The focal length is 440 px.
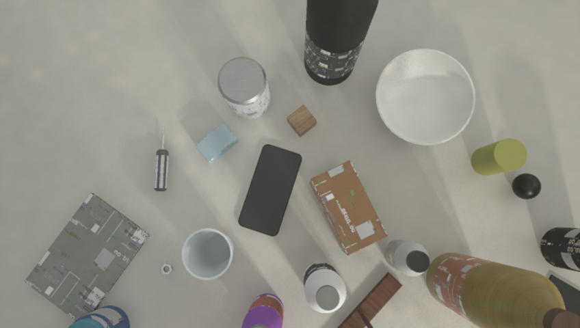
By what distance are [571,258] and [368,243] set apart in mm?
296

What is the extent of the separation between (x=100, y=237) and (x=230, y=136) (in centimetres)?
27.2

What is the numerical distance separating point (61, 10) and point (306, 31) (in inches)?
18.66

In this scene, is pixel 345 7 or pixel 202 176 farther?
pixel 202 176

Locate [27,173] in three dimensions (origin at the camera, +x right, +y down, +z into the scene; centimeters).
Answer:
(-45.0, 1.6, 75.9)

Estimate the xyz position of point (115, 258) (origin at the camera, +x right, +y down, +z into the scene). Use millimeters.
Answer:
(-286, 156, 727)

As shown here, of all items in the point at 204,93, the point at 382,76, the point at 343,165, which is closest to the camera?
the point at 343,165

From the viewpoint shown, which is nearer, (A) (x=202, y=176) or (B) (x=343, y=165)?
(B) (x=343, y=165)

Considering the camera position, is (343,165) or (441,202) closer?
(343,165)

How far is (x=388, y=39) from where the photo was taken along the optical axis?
77.6 cm

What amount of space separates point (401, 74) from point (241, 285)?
1.457 feet

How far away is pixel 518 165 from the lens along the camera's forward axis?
25.92 inches

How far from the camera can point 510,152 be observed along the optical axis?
2.168 ft

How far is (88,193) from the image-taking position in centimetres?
75.4

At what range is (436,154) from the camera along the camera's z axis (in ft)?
2.466

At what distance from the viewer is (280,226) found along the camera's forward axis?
735 mm

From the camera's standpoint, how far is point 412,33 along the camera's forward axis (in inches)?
30.57

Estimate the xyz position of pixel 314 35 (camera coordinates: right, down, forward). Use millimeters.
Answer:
(32, -172, 590)

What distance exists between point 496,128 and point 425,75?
0.152 meters

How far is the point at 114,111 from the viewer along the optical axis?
769mm

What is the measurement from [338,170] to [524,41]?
0.417 meters

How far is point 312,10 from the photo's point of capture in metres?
0.537

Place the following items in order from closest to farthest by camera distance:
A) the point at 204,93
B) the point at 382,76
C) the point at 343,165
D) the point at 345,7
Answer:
the point at 345,7
the point at 343,165
the point at 382,76
the point at 204,93
